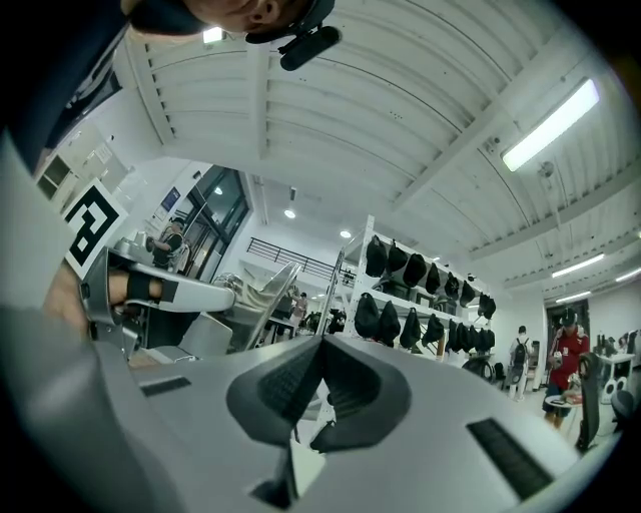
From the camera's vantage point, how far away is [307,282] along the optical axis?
20.846 feet

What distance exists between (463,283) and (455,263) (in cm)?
166.6

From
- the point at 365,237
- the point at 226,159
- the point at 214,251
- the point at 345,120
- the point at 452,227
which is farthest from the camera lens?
the point at 214,251

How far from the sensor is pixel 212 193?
3.821 metres

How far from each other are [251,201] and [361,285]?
6.511 meters

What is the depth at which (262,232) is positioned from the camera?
6483mm

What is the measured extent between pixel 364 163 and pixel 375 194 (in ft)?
1.681

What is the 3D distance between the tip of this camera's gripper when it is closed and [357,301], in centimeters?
82.7

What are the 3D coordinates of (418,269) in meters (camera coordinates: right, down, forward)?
(0.692, 0.079, 0.993)

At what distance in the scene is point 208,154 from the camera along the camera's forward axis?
5.508 feet

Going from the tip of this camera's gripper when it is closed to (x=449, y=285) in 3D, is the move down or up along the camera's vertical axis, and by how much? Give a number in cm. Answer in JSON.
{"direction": "down", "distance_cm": 18.8}

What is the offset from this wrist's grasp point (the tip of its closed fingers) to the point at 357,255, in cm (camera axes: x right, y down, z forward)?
(34.4, -7.4, 136.6)

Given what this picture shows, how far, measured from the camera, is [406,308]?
94.9 centimetres

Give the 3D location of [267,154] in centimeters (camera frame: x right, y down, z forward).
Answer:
(-74.2, -139.3, 174.1)

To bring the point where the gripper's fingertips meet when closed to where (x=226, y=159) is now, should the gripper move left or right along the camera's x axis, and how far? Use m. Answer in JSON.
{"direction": "left", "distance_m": 1.363}

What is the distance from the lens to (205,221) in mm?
3959

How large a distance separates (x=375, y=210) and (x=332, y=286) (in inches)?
50.35

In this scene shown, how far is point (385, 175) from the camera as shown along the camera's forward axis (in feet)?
5.503

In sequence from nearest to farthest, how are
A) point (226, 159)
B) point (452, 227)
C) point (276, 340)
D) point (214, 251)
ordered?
1. point (226, 159)
2. point (452, 227)
3. point (276, 340)
4. point (214, 251)

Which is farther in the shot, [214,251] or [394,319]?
[214,251]

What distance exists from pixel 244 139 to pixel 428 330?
9.196 feet

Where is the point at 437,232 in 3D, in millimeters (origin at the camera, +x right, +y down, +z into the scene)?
(1922, -424, 2177)

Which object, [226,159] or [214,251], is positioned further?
[214,251]

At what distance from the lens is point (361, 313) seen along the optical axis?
81.2 centimetres

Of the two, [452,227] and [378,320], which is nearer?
[378,320]

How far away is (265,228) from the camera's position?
6595 millimetres

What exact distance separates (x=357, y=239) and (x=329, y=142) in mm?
1196
